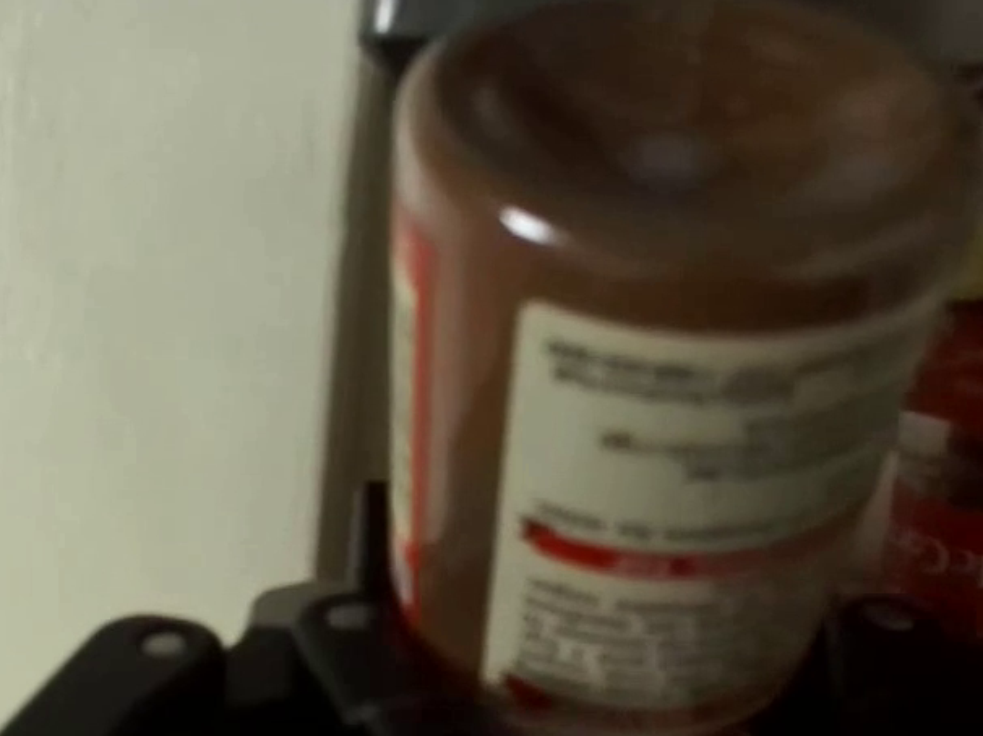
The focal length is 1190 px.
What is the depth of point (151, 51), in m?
0.19
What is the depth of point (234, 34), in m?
0.18
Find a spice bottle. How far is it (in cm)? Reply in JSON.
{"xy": [596, 232], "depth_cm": 8.8}
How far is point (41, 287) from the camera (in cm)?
19.6
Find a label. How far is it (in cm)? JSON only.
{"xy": [696, 443], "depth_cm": 9.5}
